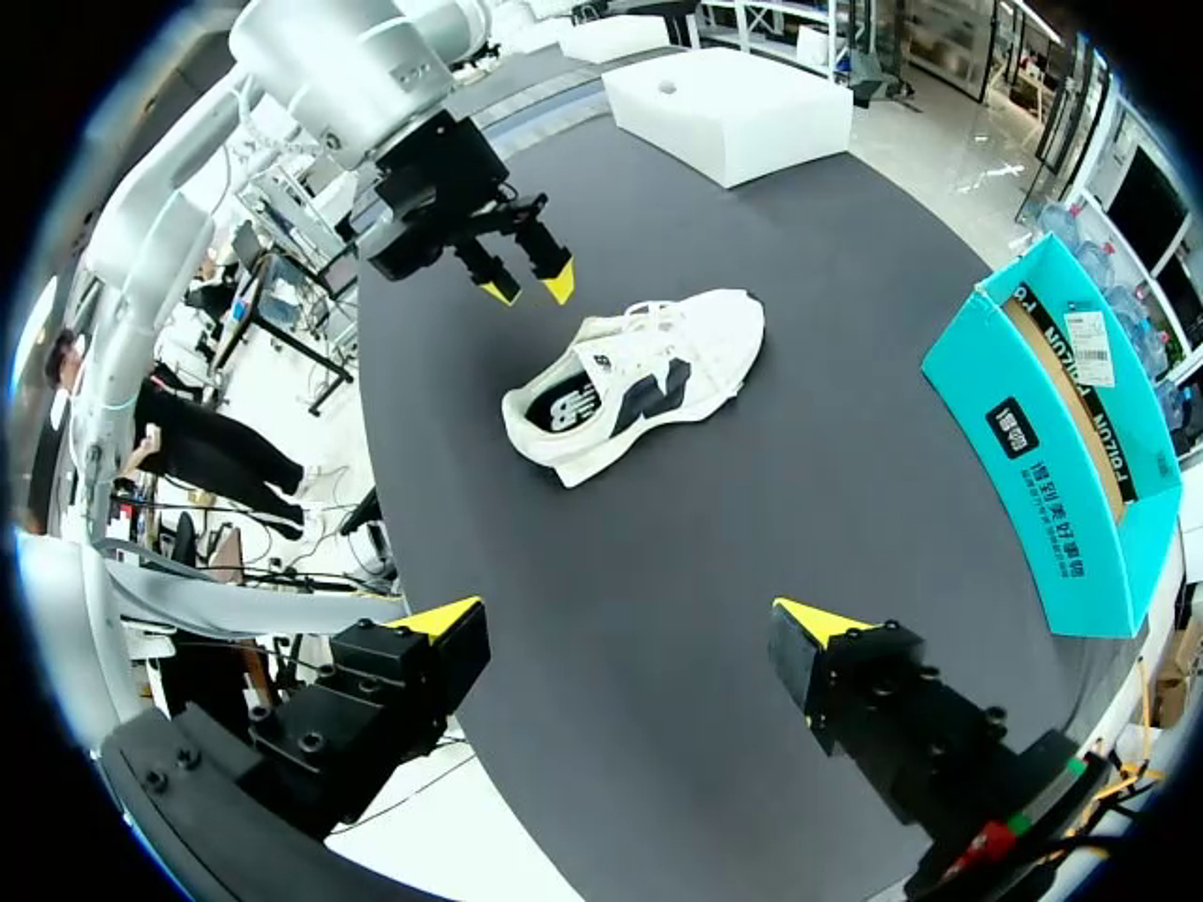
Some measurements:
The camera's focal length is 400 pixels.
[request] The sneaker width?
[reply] 4.7 in.
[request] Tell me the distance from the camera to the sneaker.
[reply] 13.3 in.
